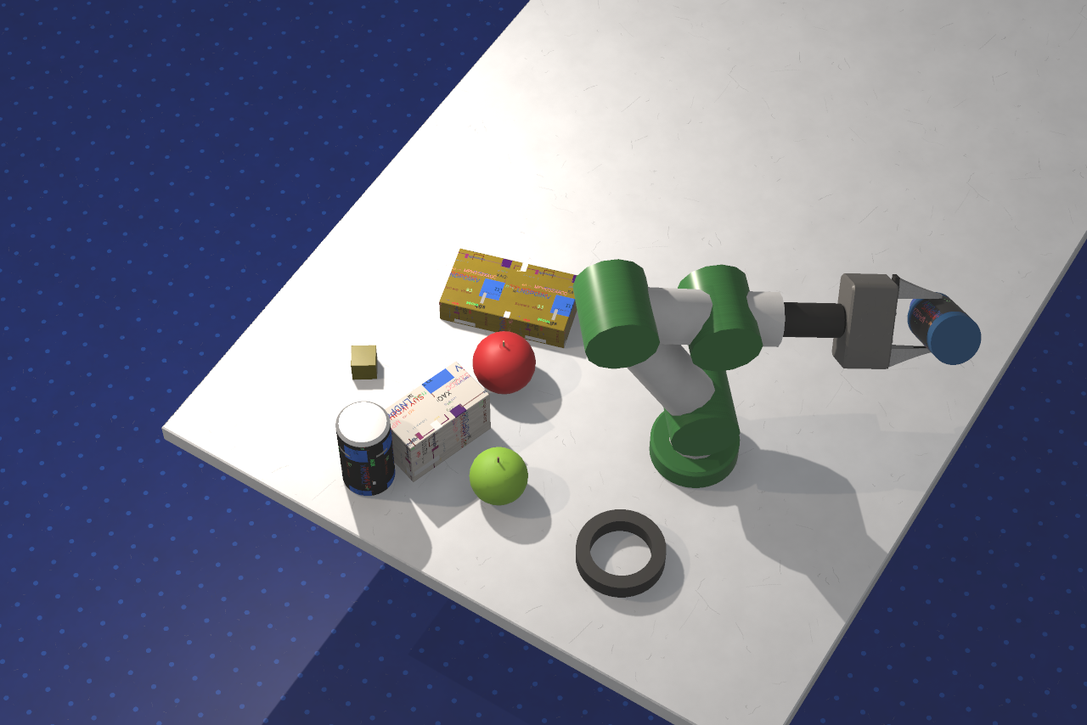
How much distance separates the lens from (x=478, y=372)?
2.792 m

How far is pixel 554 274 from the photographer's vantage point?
2890 mm

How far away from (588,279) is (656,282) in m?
0.444

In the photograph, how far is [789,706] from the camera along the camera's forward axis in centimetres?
258.1

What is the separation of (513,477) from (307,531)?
2.854ft

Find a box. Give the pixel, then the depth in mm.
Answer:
(509, 298), 2868 mm

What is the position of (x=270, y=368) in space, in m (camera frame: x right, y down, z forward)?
(-0.353, 0.008, 2.853)

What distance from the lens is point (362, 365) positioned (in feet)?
9.243

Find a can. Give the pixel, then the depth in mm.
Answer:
(365, 448), 2649 mm

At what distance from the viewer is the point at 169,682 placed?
3332 millimetres

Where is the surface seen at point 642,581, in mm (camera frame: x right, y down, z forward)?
(119, 263, 2648)

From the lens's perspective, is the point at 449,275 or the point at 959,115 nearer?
the point at 449,275

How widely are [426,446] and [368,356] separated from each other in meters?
0.177

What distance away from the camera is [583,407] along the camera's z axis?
9.249 feet

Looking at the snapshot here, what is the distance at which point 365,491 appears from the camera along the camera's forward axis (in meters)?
2.729

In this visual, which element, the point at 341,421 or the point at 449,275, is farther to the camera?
the point at 449,275

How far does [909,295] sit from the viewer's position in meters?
2.596

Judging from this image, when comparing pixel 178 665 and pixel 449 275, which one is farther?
pixel 178 665

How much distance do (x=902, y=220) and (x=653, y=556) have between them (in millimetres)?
643
